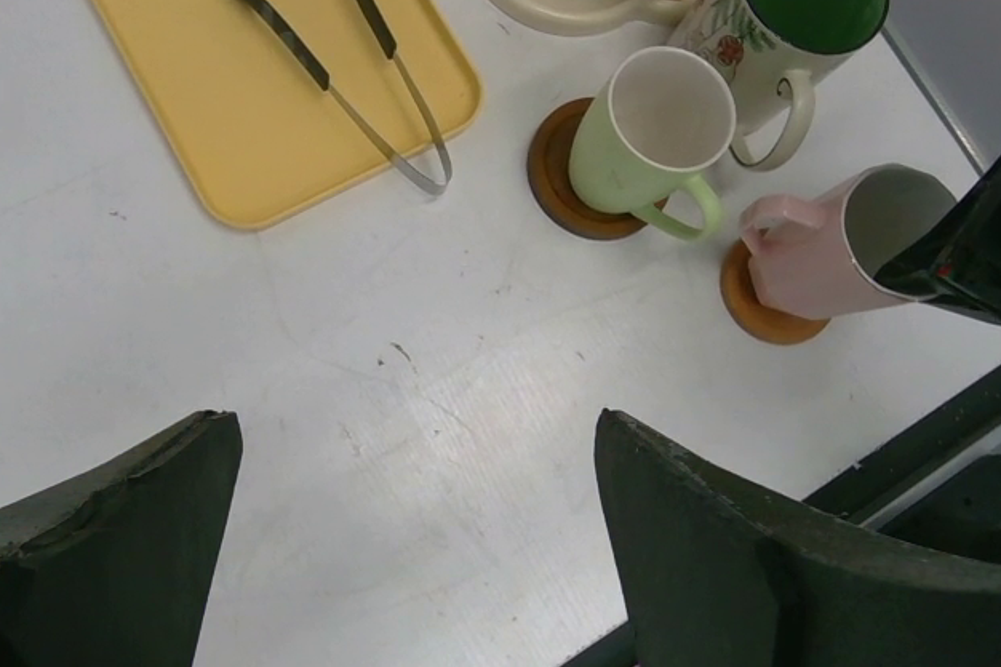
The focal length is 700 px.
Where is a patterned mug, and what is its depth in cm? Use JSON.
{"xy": [790, 10], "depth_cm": 44.7}
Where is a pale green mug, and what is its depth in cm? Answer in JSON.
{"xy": [658, 125], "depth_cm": 46.3}
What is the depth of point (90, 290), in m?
0.464
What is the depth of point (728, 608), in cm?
8.4
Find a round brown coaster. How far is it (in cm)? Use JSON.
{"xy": [771, 325], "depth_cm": 50.4}
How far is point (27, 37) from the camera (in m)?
0.491
